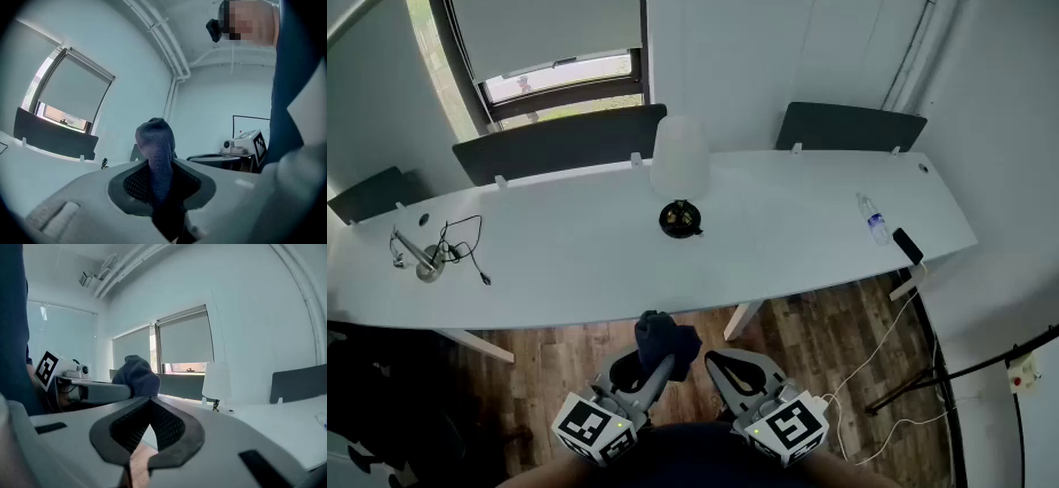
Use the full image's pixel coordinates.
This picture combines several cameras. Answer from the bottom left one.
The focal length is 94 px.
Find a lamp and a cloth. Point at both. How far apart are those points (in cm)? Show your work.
Lamp: at (216, 381), depth ≈ 41.6 cm
Cloth: at (135, 376), depth ≈ 14.5 cm
Offset in the image plane ≈ 36.2 cm
Depth offset = 41.6 − 14.5 = 27.1 cm
Straight-line distance = √(offset in the image plane² + depth offset²) = √(36.2² + 27.1²) = 45.2 cm
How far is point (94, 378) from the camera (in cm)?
194.5
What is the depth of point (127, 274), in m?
1.760
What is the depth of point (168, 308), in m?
1.091
